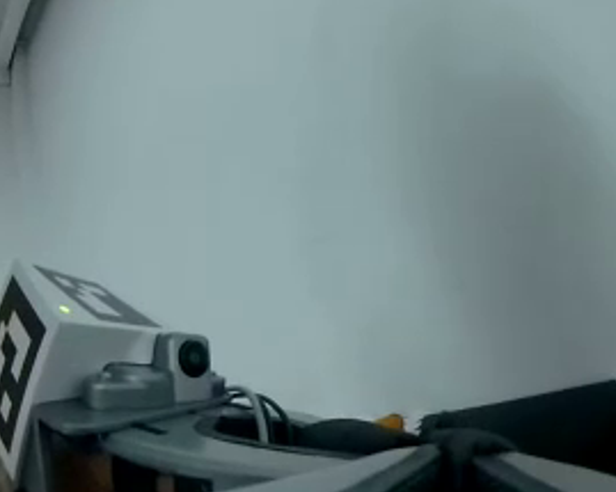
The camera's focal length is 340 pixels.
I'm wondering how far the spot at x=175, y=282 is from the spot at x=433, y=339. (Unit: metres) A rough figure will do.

0.73

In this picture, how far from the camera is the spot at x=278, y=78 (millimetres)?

641

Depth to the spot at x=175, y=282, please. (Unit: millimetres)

996

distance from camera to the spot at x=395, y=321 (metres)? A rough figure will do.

0.57

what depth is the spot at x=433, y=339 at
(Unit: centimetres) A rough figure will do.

53

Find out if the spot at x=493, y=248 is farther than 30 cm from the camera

yep

